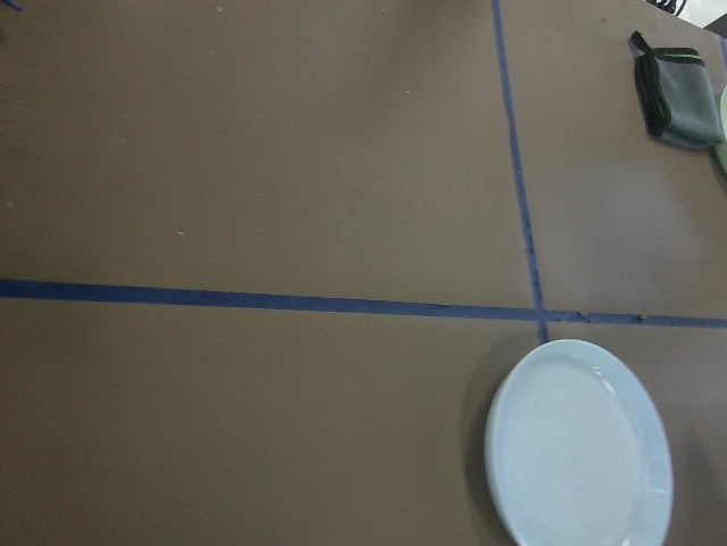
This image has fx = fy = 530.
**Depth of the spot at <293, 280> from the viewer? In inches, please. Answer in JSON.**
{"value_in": 14.1}

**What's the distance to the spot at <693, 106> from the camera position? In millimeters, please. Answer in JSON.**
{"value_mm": 604}

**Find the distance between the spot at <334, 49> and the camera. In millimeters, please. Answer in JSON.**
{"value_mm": 417}

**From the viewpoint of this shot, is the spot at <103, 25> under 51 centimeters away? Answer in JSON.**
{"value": true}

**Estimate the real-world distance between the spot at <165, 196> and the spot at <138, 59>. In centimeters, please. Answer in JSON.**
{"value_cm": 9.5}

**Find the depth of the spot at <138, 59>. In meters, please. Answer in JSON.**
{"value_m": 0.344}

